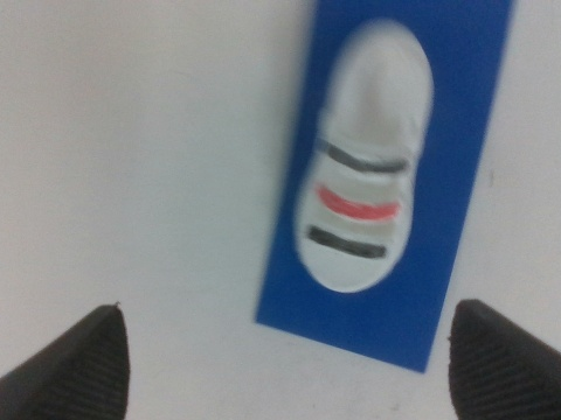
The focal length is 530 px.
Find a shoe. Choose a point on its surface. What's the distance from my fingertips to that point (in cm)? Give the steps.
Where the fingertips would meet: pixel (293, 339), depth: about 11.9 cm
Shoe: pixel (355, 198), depth: about 25.8 cm
Forward = object depth - fingertip depth = 25.8 - 11.9 = 13.9 cm
Right of the fingertips: about 3.5 cm
Down from the fingertips: about -3.5 cm
Straight-line distance = sqrt(forward^2 + right^2 + down^2) = sqrt(13.9^2 + 3.5^2 + (-3.5)^2) = 14.8 cm
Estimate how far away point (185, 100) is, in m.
0.288
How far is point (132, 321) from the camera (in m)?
0.310
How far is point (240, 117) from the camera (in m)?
0.285
